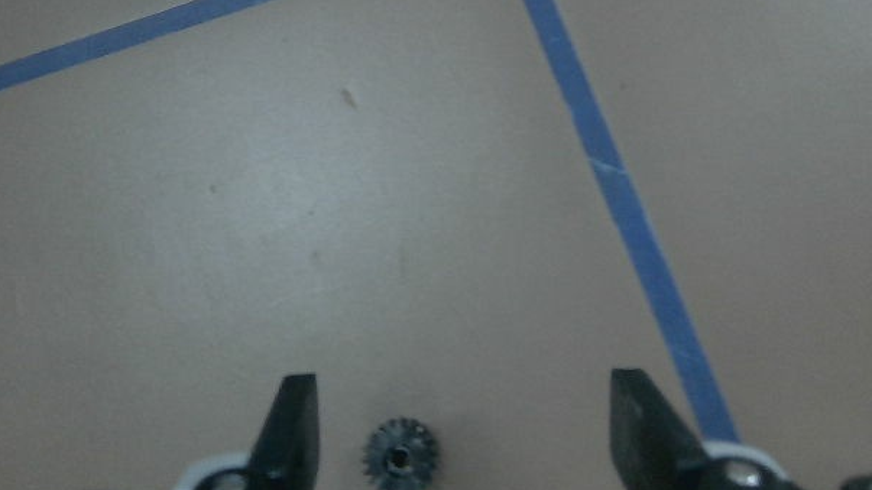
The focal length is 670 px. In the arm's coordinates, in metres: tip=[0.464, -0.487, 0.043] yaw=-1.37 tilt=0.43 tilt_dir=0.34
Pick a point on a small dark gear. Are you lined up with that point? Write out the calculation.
Small dark gear: at (401, 453)
Spot straight below the gripper: (462, 396)
Error right in the image ≈ -0.019 m
Error up in the image ≈ -0.015 m
Image right, in the arm's axes = (cos(yaw), sin(yaw)) = (cos(-1.37), sin(-1.37)) = (0.199, -0.980)
Image up, in the arm's axes = (-sin(yaw), cos(yaw)) = (0.980, 0.199)
Move = error right × image right + error up × image up = -0.019 × (0.199, -0.980) + (-0.015) × (0.980, 0.199) = (-0.018, 0.016) m
New position = tip + move = (0.464, -0.487) + (-0.018, 0.016) = (0.446, -0.471) m
Distance to move = √((-0.018)² + 0.016²) = 0.024 m
Lined up (within 0.02 m)? 0.024 ≥ 0.02, so no
